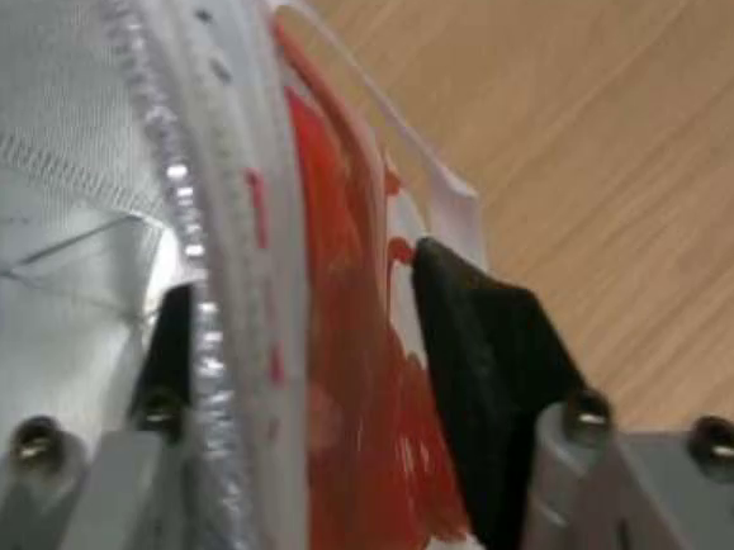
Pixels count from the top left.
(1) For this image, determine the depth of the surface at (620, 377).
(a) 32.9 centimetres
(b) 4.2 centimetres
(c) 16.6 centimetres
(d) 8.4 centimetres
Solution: (a) 32.9 centimetres
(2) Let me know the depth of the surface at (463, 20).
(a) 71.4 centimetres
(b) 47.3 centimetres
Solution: (b) 47.3 centimetres
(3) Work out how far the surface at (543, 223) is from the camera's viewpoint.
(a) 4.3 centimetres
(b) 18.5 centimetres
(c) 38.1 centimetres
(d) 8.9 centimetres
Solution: (c) 38.1 centimetres
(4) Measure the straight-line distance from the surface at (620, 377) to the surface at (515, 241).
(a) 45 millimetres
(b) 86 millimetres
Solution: (b) 86 millimetres
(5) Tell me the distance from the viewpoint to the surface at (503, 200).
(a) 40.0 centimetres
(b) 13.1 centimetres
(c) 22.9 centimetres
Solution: (a) 40.0 centimetres
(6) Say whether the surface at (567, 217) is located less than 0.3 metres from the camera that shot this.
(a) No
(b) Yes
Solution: (a) No
